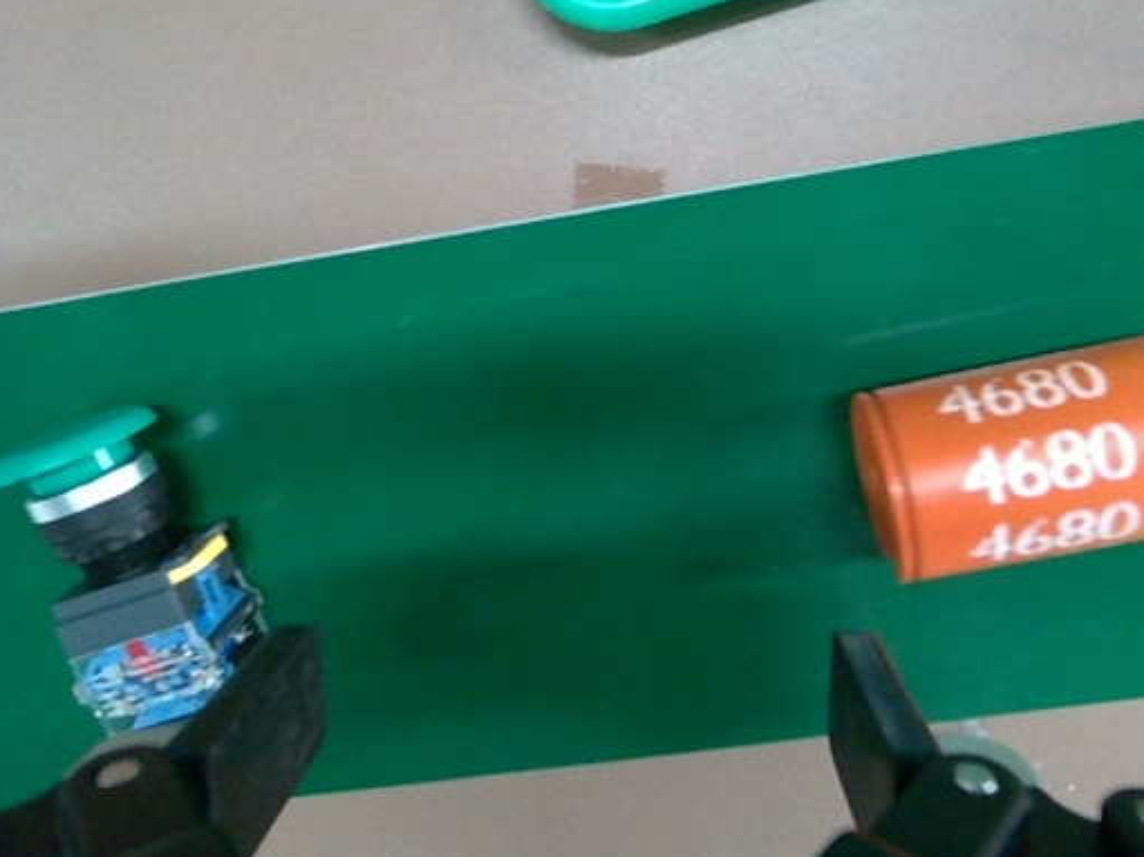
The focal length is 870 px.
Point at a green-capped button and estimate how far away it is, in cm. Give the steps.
Location: (86, 450)
Endpoints: (60, 429), (82, 481)
Apparent size = √((82 - 60)² + (481 - 429)²) = 56 px
Physical size ≈ 1.4 cm
Depth = focal length × physical size / apparent size = 870 × 1.4 / 56 = 21.8 cm
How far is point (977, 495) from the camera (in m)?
0.181
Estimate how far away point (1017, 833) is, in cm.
9.6
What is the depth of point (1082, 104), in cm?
27.0
